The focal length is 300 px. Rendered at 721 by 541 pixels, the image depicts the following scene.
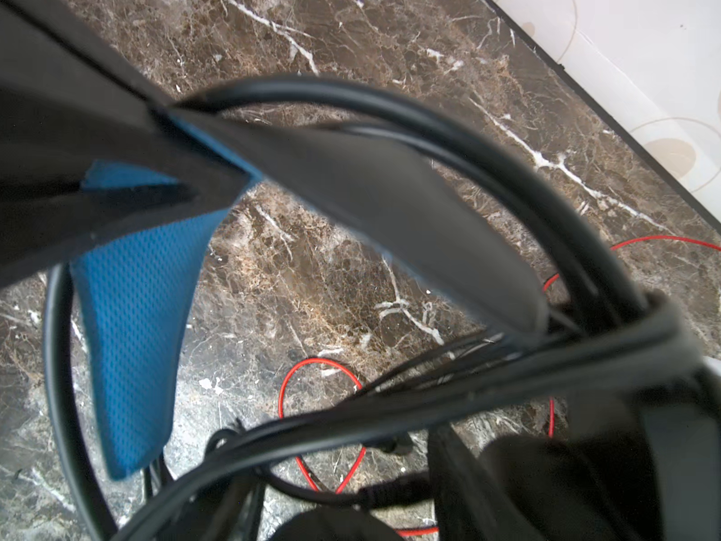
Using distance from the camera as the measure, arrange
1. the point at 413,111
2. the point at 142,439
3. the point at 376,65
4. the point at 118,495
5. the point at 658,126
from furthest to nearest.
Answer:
the point at 658,126 → the point at 376,65 → the point at 118,495 → the point at 142,439 → the point at 413,111

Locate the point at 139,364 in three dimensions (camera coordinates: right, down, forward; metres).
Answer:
(-0.073, 0.029, 0.098)

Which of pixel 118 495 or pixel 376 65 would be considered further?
pixel 376 65

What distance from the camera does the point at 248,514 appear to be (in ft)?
0.253

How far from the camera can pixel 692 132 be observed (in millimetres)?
351

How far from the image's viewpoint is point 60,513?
0.783 feet

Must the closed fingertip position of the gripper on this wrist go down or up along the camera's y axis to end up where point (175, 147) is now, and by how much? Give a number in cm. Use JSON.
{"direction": "up", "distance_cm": 7.7}

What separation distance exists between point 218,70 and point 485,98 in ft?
0.934

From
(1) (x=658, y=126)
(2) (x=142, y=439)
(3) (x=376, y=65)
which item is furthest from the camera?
(1) (x=658, y=126)

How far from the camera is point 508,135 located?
0.338m

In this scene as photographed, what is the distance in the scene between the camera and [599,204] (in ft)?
1.131

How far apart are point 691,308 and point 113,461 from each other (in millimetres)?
508

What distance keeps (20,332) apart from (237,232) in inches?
7.73

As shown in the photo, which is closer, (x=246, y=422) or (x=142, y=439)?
(x=142, y=439)

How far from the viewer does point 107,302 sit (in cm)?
8.8

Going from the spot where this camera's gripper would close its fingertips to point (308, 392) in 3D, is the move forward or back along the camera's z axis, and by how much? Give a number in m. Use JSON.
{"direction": "forward", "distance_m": 0.182}

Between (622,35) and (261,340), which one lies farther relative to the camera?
(622,35)

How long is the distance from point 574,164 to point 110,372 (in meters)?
0.429

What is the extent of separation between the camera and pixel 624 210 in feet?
1.144

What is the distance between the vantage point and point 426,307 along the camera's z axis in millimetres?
302

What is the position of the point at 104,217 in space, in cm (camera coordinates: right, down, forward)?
(-6.8, -1.3, 7.8)

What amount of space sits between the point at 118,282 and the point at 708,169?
1.841ft

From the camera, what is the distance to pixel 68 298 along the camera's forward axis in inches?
3.63

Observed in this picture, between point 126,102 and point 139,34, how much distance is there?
343mm

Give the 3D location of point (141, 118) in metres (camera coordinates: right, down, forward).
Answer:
(-0.047, -0.030, 0.062)

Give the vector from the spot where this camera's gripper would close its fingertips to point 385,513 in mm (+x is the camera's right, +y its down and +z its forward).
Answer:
(27, 155, 180)

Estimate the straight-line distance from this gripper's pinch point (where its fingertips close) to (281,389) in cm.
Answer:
19.5
